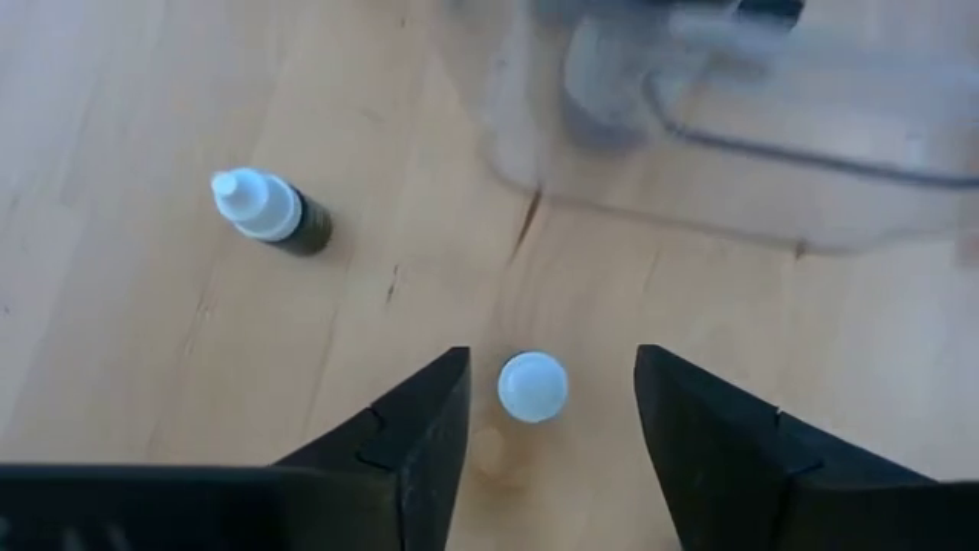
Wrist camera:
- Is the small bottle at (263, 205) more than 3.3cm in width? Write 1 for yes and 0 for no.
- 0
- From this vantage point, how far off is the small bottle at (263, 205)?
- 12.8cm
